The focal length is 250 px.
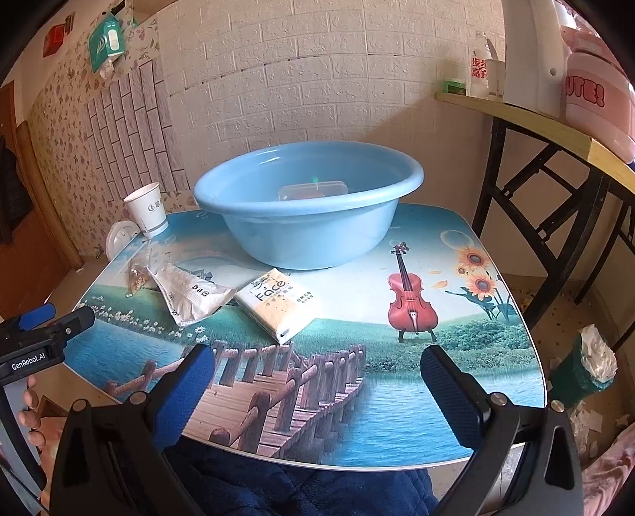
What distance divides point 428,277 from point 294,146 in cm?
27.3

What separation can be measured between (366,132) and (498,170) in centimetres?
40.0

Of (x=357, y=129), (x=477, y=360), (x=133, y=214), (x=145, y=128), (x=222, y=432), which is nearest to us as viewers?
(x=222, y=432)

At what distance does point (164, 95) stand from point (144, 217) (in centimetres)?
64.6

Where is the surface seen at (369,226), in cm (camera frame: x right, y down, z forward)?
(4.7, -2.9, 21.8)

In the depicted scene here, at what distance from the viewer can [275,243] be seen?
21.8 cm

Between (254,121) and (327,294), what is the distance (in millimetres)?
679

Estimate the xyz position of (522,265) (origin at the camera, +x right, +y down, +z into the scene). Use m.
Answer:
(0.893, 0.014, 0.799)

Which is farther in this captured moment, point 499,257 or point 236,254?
point 499,257

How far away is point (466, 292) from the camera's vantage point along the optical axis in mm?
212

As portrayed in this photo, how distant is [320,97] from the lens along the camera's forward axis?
60.4cm

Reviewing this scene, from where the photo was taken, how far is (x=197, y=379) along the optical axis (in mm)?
82

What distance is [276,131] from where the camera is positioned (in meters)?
0.689

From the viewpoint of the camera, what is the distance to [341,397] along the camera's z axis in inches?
5.77

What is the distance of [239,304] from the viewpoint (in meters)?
0.213

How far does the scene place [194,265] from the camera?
28.1 cm

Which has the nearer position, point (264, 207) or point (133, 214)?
point (264, 207)

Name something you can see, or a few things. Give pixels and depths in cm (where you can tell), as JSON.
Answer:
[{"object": "side shelf", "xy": [557, 127]}, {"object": "pink appliance", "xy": [597, 94]}, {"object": "white kettle", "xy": [529, 50]}, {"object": "picture-printed table", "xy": [397, 376], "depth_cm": 15.5}, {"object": "yellow tissue pack", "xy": [276, 305], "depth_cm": 18.9}, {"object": "white paper cup", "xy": [147, 209], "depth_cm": 33.6}]
